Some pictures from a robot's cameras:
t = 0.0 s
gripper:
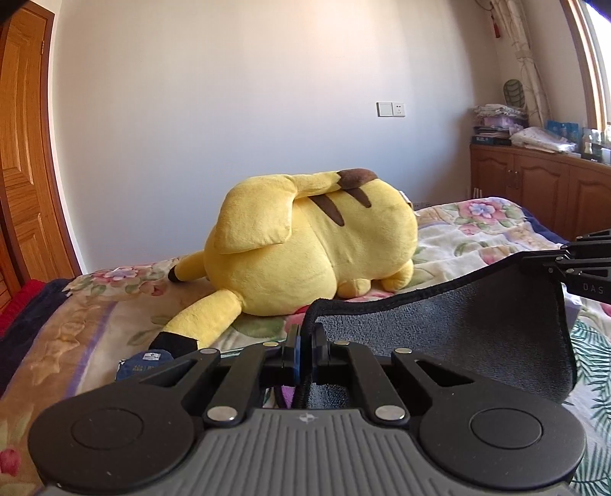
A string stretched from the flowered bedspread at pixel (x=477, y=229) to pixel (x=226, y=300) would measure 68.6 cm.
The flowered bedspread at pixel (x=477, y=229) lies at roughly 69.8 cm from the camera.
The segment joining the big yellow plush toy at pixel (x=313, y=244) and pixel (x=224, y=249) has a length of 13.7 cm.
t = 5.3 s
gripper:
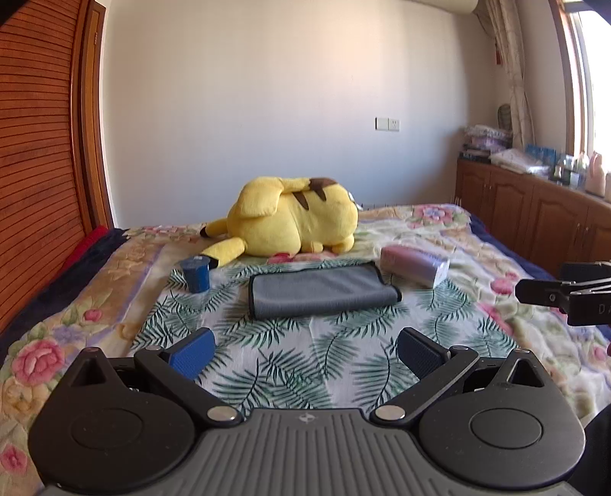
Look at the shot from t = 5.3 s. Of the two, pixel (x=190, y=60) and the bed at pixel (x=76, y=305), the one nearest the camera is the bed at pixel (x=76, y=305).
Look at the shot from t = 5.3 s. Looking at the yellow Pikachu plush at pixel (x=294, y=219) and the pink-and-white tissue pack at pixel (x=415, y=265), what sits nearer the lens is the pink-and-white tissue pack.
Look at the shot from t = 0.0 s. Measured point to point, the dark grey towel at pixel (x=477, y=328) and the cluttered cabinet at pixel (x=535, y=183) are 141.9 cm apart.
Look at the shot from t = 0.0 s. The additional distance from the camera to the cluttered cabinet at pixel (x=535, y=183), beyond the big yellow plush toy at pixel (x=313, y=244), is 61.7 cm.
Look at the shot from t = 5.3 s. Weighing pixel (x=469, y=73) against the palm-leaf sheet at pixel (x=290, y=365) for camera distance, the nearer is the palm-leaf sheet at pixel (x=290, y=365).
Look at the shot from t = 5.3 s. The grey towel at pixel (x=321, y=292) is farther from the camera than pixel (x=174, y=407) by 50.4 cm.
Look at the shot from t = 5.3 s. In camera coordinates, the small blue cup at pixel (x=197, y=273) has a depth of 55.9 cm.
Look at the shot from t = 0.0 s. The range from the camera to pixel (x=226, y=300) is 39.2 cm.
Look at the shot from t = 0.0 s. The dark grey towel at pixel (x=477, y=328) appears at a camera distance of 18.3 cm.
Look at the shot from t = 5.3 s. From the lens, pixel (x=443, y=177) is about 180.3 cm away.
